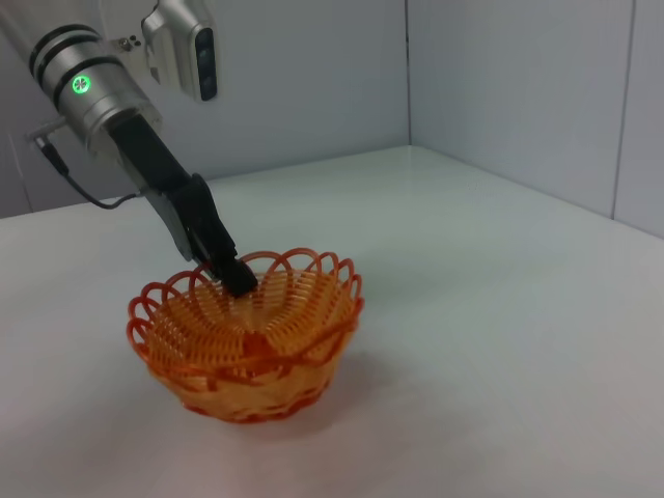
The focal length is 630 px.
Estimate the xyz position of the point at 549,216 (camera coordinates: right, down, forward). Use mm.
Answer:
(210, -34, 631)

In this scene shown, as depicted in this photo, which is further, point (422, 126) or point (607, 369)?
point (422, 126)

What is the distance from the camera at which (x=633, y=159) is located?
0.57 metres

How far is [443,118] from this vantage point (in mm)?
843

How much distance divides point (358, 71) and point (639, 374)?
1.979 feet

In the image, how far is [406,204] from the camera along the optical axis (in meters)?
0.70

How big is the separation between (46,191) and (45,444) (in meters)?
0.86

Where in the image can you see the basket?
(246, 342)

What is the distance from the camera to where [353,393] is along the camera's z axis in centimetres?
38.8

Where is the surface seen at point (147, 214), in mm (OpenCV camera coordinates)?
(-224, -42, 738)

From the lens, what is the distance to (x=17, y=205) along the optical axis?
3.649 feet

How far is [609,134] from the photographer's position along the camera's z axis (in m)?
0.59

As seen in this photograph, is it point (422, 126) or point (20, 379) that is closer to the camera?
point (20, 379)

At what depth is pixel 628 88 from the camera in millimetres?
553

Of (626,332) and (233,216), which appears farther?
(233,216)

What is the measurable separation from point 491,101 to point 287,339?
0.46 meters

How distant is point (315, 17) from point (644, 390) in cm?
62.9

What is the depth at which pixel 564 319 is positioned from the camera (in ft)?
1.48
